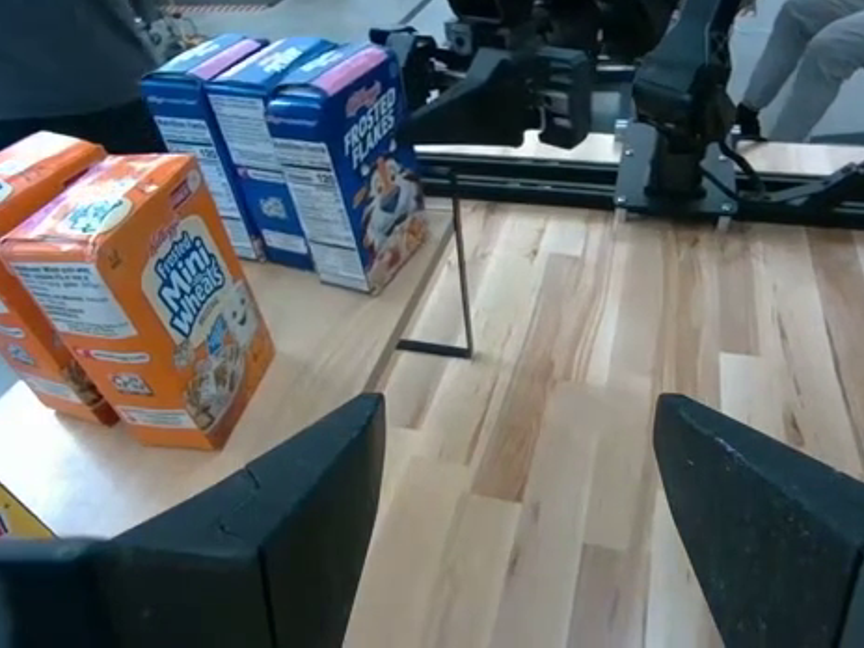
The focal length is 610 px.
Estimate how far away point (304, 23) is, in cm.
393.9
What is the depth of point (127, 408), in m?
0.27
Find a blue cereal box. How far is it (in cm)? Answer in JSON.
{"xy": [339, 107], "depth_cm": 29.8}
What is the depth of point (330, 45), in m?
0.34
